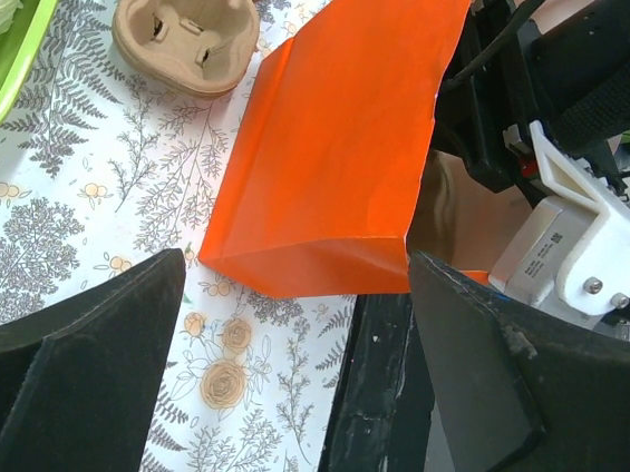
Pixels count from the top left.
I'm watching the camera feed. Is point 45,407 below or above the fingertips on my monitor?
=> below
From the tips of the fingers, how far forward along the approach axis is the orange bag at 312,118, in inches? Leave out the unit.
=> 5.6
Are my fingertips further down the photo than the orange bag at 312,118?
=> yes
